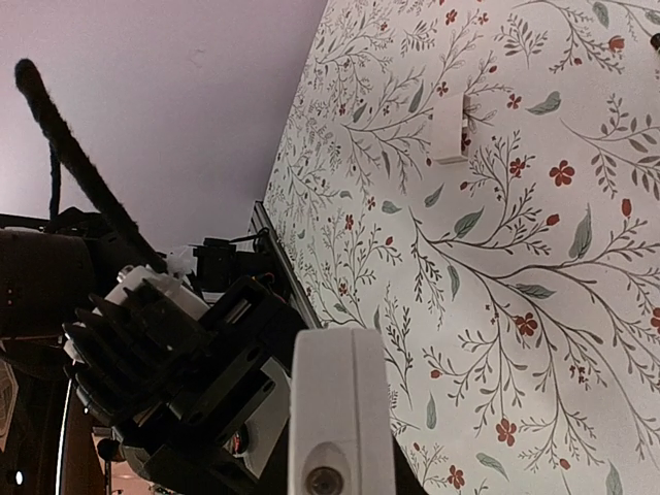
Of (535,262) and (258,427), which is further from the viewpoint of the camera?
(258,427)

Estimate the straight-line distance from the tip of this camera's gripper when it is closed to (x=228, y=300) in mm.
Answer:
81

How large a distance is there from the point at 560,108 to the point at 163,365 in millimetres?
243

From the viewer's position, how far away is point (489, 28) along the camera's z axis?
23.2cm

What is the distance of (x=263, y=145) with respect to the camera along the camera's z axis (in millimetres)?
723

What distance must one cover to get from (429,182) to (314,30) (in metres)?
0.516

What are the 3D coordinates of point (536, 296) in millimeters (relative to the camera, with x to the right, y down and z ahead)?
(127, 31, 191)

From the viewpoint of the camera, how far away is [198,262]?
0.524m

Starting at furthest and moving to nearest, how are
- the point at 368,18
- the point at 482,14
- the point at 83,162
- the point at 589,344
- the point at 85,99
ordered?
the point at 85,99 → the point at 368,18 → the point at 482,14 → the point at 589,344 → the point at 83,162

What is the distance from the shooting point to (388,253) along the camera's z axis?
333 mm

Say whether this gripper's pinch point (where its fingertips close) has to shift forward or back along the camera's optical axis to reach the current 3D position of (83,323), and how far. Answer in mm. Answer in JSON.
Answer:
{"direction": "back", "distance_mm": 24}

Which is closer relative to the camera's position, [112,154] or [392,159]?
[392,159]

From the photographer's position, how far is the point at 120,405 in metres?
0.065

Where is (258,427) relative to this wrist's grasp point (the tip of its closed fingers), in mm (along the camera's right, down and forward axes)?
(-143, 299, 520)

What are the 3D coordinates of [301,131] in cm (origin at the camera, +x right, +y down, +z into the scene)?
(-5.1, -19.6, 58.0)

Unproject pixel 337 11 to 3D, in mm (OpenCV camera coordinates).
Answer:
(11, -402, 513)

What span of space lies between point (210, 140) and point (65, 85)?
33.8 cm

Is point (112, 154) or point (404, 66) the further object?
point (112, 154)

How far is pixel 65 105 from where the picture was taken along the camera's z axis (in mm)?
522

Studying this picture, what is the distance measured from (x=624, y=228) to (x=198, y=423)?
23.2 cm

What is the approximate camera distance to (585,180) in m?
0.166

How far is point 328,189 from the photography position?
1.527 ft

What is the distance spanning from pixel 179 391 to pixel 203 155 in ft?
2.123

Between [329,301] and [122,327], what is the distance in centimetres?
36.5

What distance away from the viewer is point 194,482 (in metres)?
0.116

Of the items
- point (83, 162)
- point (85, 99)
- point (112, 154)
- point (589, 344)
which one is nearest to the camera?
point (83, 162)

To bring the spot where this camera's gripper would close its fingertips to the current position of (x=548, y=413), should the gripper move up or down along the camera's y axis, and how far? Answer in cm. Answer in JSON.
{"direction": "down", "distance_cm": 4.7}
